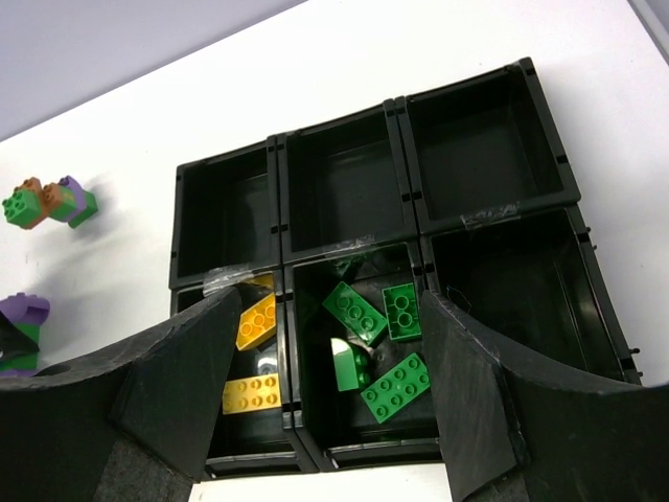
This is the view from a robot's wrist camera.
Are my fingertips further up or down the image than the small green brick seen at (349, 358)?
Up.

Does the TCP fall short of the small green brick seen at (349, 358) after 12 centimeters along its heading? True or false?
False.

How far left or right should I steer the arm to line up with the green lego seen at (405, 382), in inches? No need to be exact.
2 inches right.

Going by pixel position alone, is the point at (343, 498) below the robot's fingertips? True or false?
True.

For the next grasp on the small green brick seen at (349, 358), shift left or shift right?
Right.

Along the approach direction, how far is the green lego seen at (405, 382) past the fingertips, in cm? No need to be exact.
6 centimeters.

